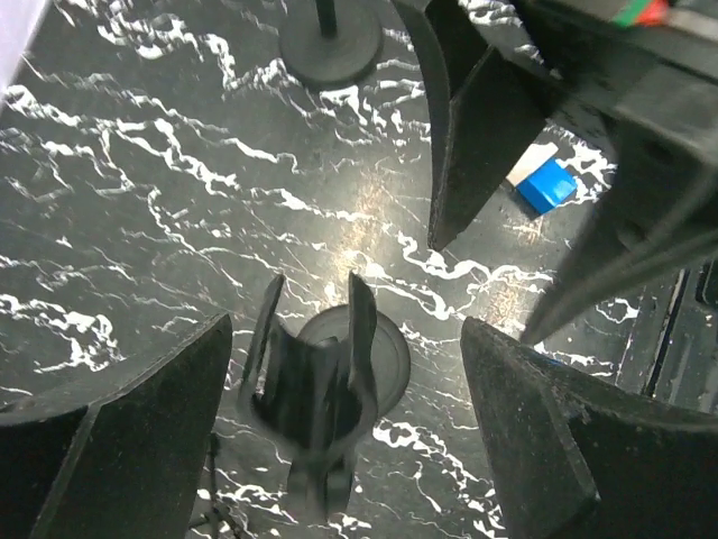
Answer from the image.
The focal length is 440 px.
- Depth to the spot at pixel [386, 447], please.
- Looks like 42.2 centimeters.
- Depth to the spot at pixel [246, 445], please.
- Looks like 42.9 centimeters.
- Depth to the spot at pixel [17, 93], please.
- Looks like 48.0 centimeters.
- Depth to the spot at pixel [430, 398], please.
- Looks like 42.5 centimeters.
- Depth to the spot at pixel [424, 233], please.
- Looks like 44.2 centimeters.
- Depth to the spot at pixel [218, 503], please.
- Looks like 42.4 centimeters.
- is the spot at pixel [172, 396] closer than 6 centimeters to the camera
True or false?
- False
- How distant is the spot at pixel [430, 398] from the spot at pixel [424, 233]?
- About 16.2 centimeters apart.
